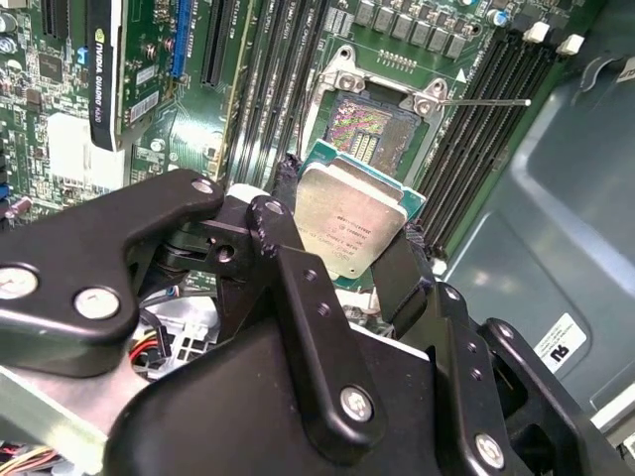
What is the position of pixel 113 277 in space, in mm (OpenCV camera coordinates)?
(-35, 7, 68)

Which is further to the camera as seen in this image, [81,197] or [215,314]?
[215,314]

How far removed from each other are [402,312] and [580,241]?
111 mm

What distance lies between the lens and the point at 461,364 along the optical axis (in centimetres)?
8.6

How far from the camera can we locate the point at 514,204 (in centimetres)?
23.5

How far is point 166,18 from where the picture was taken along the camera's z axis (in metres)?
0.18

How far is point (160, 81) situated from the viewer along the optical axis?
195 mm

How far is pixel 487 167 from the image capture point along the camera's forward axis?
0.24 metres

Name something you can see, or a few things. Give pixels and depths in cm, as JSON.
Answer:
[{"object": "cpu", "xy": [348, 226], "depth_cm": 14.7}]

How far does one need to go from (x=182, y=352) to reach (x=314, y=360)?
11.45 inches

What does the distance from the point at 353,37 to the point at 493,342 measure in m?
0.17

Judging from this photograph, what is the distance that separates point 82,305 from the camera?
6.1 centimetres

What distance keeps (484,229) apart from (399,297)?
15.0cm

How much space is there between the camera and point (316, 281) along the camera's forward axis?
0.09 metres

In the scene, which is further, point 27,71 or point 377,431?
point 27,71

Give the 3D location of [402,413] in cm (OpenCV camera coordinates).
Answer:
(1.6, 3.4, 7.4)

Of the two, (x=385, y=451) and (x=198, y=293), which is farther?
(x=198, y=293)

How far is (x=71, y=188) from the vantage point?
0.837 ft
